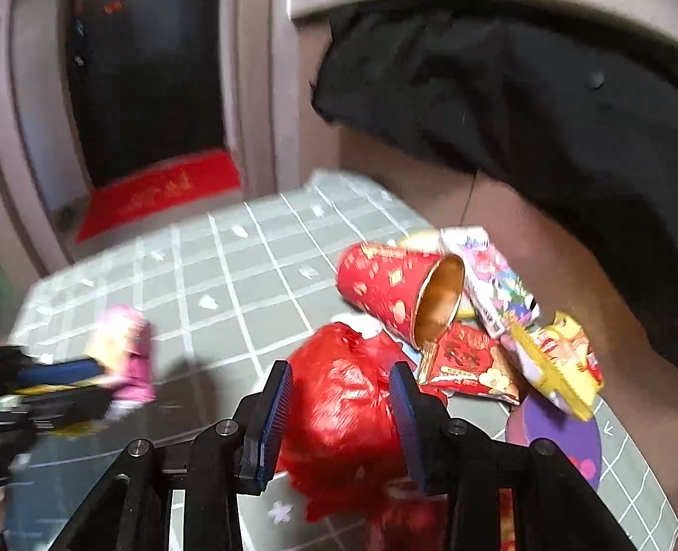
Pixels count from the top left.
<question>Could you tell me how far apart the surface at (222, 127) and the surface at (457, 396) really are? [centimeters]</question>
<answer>approximately 212.9 cm</answer>
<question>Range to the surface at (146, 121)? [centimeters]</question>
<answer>approximately 151.3 cm</answer>
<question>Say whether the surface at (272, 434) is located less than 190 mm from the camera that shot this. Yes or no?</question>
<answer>yes</answer>
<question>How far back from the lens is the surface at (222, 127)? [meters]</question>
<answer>approximately 1.796 m</answer>
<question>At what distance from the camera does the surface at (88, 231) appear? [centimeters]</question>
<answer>approximately 125.3 cm</answer>
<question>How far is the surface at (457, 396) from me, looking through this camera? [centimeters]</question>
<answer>approximately 20.0 cm</answer>
